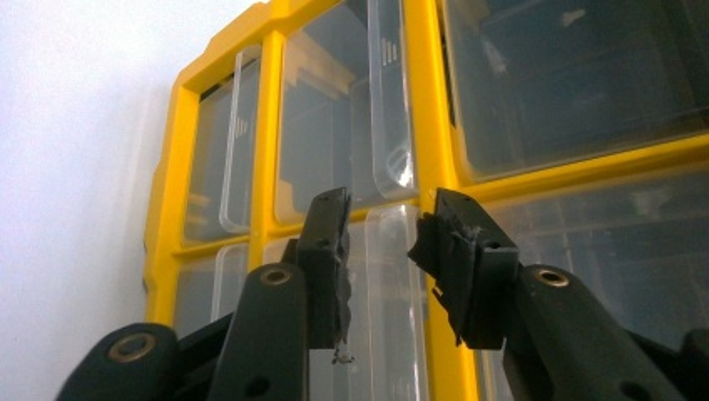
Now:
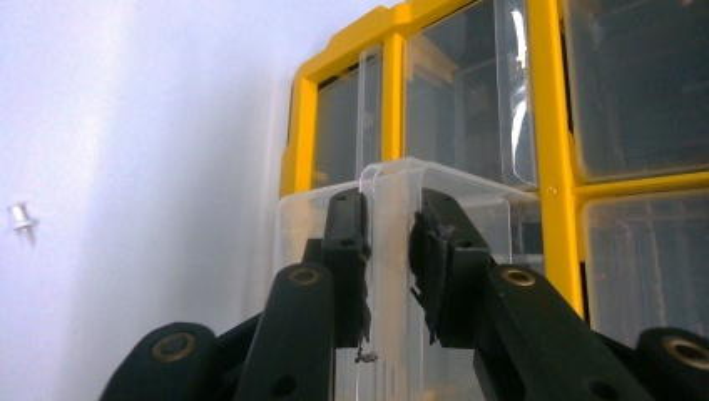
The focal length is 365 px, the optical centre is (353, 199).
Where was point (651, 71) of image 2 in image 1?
[531, 52]
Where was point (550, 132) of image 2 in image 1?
[430, 126]
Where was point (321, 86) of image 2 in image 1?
[204, 96]
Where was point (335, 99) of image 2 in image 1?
[219, 111]
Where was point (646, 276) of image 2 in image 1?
hidden
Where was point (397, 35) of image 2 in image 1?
[276, 33]
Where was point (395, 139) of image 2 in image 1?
[269, 148]
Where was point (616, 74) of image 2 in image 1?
[496, 58]
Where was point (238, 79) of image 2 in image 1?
[93, 83]
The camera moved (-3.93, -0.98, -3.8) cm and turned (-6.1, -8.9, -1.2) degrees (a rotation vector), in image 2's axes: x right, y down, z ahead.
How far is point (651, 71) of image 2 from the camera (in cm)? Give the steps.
Same point in image 1: (531, 52)
Lens distortion: small
Without the rotation = (531, 52) rotated by (6.1, 8.9, 1.2) degrees = (624, -8)
Disparity in y = -8 - 71 = -79 px
Pixels from centre = -8 - 199 = -207 px
Depth = (focal length * move down - pixels from centre * move ahead) / disparity = (365 * (-0.98) - (-207) * (-3.8)) / (-79) = (-357.7 - 786.6) / (-79) = -1144.3 / (-79) = 14.5 cm
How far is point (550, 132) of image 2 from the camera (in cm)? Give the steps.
Same point in image 1: (430, 126)
Lens distortion: small
Without the rotation = (430, 126) rotated by (6.1, 8.9, 1.2) degrees = (497, 82)
Disparity in x = 497 - 550 = -53 px
Pixels from centre = 497 - 353 = 144 px
Depth = (focal length * move right - pixels from centre * move ahead) / disparity = (365 * (-3.93) - 144 * (-3.8)) / (-53) = (-1434.45 - (-547.2)) / (-53) = -887.25 / (-53) = 16.7 cm
